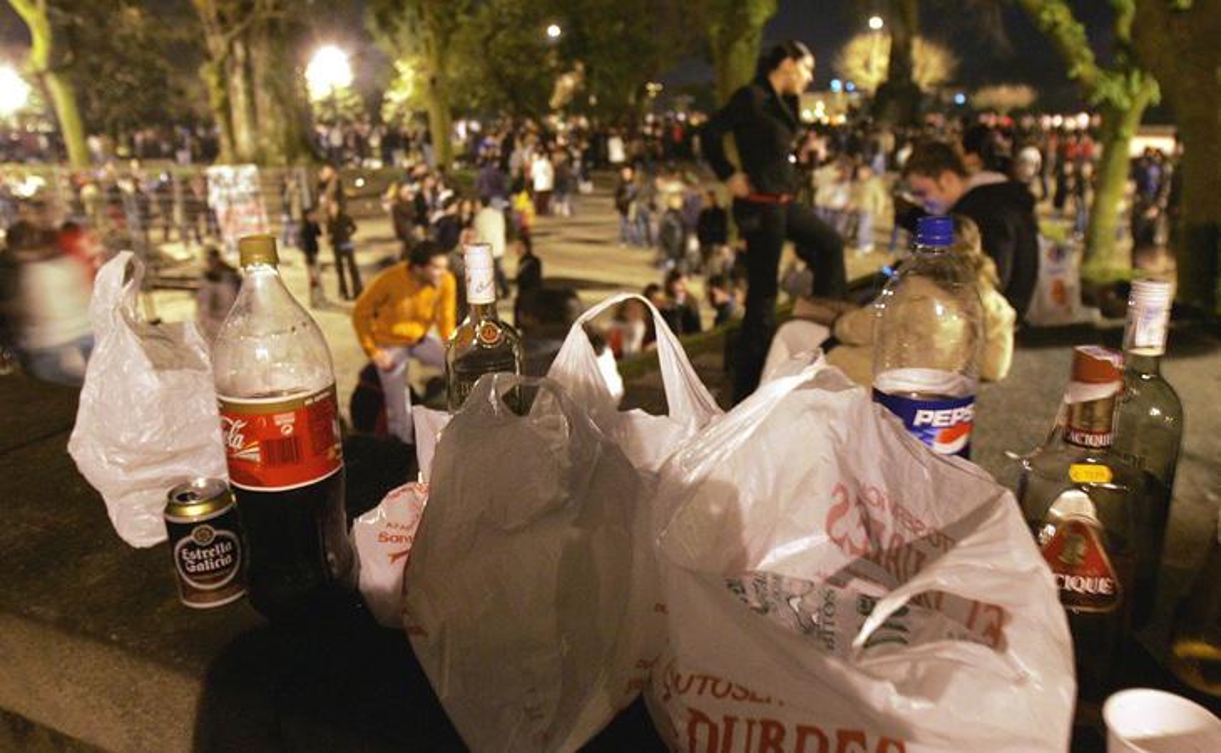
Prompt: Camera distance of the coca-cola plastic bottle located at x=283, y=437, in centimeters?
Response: That's 94.7 centimeters.

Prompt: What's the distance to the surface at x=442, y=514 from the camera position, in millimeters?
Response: I'd say 854 millimeters.

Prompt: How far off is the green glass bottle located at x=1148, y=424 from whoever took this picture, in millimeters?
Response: 1091 millimeters.

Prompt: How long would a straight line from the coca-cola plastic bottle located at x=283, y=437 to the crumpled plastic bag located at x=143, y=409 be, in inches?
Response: Roughly 10.4 inches.

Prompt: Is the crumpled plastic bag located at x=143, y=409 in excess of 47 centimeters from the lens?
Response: yes

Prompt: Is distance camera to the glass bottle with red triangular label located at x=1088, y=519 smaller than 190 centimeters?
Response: yes

